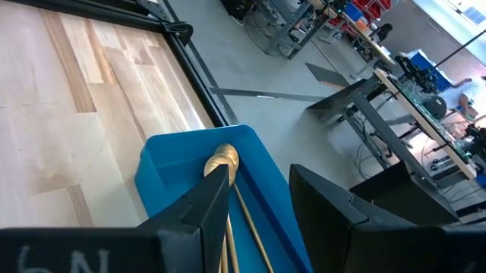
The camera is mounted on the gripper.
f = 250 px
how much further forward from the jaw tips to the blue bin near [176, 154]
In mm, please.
205
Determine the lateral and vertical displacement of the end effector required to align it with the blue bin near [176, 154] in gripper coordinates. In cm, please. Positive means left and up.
[9.8, -8.6]
